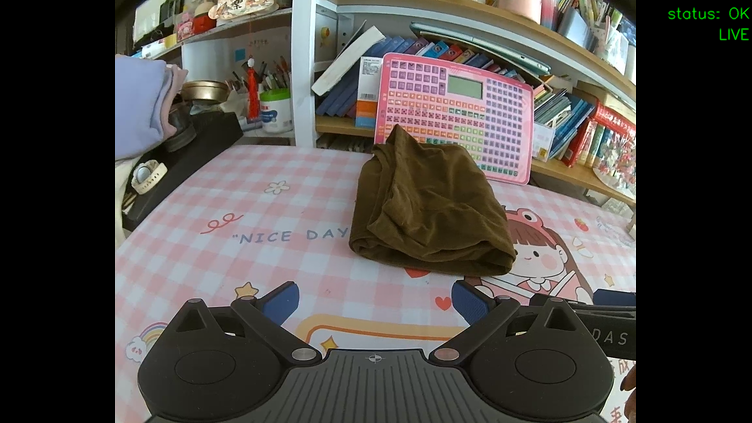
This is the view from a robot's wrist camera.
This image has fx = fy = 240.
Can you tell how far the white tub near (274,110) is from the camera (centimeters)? 47.3 centimeters
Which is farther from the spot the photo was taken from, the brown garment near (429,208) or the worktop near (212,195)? The worktop
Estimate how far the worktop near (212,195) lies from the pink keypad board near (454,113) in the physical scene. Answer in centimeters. 42.9 centimeters
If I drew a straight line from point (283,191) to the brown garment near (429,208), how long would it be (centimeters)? 21.3 centimeters
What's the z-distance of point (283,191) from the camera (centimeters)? 33.6 centimeters
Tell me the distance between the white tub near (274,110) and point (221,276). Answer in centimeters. 41.2 centimeters
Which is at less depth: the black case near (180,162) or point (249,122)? The black case near (180,162)
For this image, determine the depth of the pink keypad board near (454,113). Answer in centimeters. 38.7 centimeters
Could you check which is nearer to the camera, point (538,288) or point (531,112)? Point (538,288)
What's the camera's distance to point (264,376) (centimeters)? 4.7 centimeters
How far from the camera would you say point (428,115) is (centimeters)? 38.9 centimeters
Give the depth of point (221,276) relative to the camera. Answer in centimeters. 21.2 centimeters
